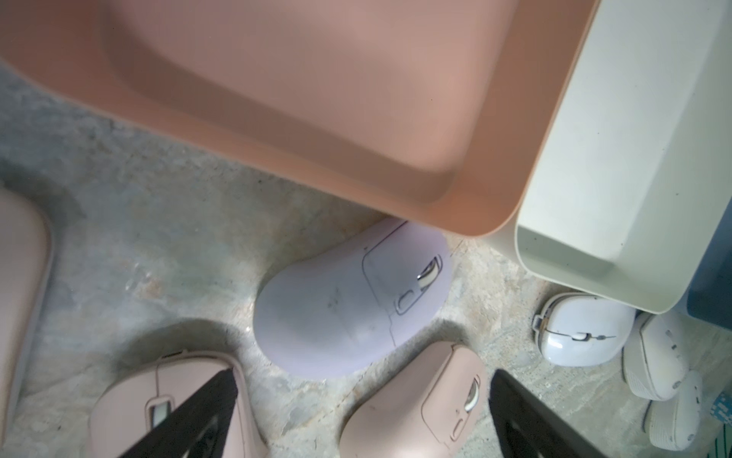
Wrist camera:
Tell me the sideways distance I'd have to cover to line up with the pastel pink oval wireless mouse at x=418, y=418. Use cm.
3 cm right
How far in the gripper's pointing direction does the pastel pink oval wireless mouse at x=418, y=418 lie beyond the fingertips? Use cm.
approximately 3 cm
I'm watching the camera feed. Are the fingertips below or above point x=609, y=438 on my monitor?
above
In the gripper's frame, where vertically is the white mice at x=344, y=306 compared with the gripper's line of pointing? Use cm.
1 cm up
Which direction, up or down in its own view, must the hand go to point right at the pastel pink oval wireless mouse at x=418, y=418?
down
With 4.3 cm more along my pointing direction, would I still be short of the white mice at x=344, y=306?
no
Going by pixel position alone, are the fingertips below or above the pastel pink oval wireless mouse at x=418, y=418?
above
